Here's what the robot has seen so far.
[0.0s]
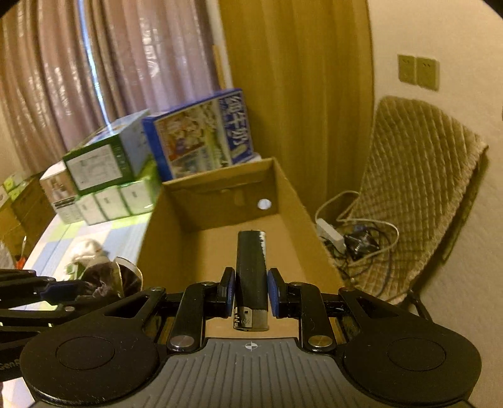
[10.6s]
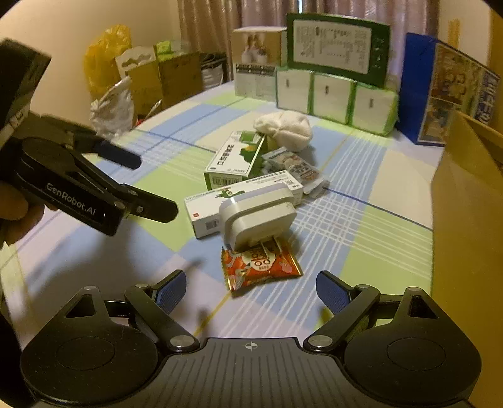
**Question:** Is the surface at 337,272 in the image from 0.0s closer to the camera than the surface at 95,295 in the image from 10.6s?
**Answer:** nope

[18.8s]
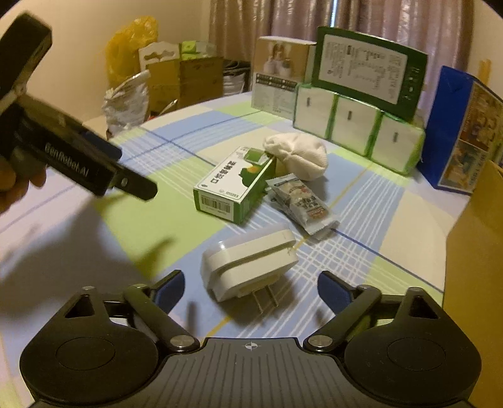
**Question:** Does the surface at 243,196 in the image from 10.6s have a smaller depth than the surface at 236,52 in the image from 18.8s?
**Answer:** yep

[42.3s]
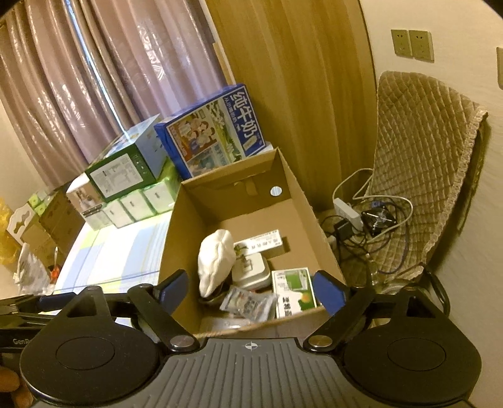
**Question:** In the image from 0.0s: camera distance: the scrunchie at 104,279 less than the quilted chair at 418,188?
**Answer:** yep

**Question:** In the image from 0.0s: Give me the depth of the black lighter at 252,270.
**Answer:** approx. 142 millimetres

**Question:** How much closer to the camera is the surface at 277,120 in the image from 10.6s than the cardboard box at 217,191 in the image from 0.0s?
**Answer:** 122 millimetres

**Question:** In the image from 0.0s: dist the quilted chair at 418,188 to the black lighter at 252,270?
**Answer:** approx. 601 millimetres

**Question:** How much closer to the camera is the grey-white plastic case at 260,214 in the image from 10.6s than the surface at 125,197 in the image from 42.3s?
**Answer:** 426 millimetres

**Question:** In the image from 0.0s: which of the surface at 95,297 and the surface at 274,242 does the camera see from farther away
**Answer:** the surface at 274,242

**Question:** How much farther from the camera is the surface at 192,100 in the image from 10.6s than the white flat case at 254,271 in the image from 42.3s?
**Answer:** 198 millimetres

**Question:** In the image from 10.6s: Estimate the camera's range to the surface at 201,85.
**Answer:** approx. 1299 millimetres

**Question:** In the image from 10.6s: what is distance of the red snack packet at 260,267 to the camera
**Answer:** approx. 191 millimetres

